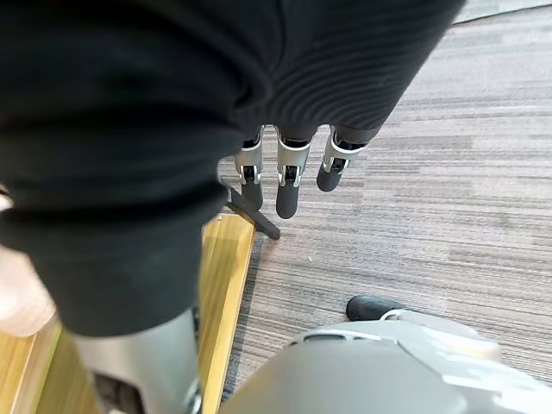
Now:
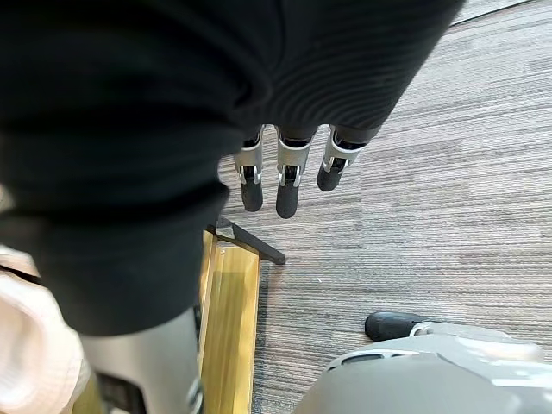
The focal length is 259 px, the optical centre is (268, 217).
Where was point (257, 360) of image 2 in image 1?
[239, 326]
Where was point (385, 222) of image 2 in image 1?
[383, 211]
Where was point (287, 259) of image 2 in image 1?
[282, 234]
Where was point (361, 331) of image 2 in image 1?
[343, 312]
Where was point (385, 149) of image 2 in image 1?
[395, 137]
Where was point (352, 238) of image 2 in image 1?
[348, 222]
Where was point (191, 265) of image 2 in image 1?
on the gripper
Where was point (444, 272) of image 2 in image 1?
[432, 266]
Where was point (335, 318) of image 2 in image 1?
[320, 297]
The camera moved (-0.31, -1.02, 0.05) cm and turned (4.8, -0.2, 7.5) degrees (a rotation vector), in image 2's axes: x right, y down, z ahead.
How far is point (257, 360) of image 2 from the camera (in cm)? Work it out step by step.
Same point in image 1: (239, 326)
Lens distortion: small
Corrected for the turn = (239, 326) rotated by (-4.8, 0.2, -7.5) degrees = (255, 355)
Disparity in y = 355 - 360 = -5 px, too small to triangulate
Estimated depth ~ 56.3 cm
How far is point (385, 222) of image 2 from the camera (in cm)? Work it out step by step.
Same point in image 1: (383, 211)
Lens distortion: small
Corrected for the turn = (383, 211) rotated by (-4.8, 0.2, -7.5) degrees = (384, 218)
Disparity in y = 218 - 222 = -4 px, too small to triangulate
Estimated depth ~ 54.2 cm
